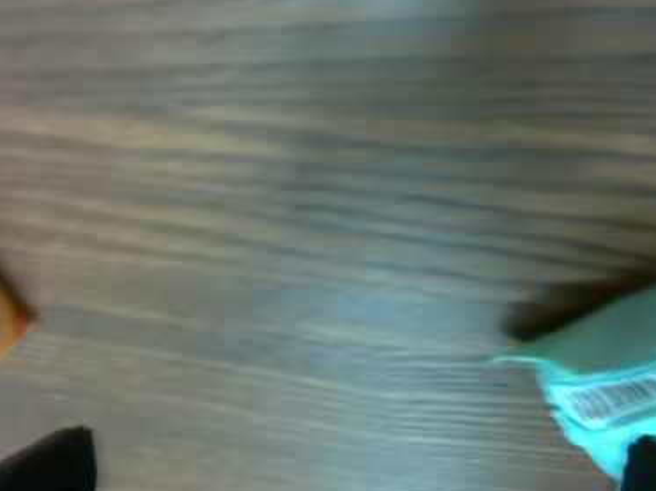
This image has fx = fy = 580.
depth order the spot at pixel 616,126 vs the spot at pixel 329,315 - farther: the spot at pixel 329,315
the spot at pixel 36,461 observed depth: 81 mm
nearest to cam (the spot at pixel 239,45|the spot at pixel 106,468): the spot at pixel 239,45
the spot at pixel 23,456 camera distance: 81 mm
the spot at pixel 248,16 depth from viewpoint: 138 mm
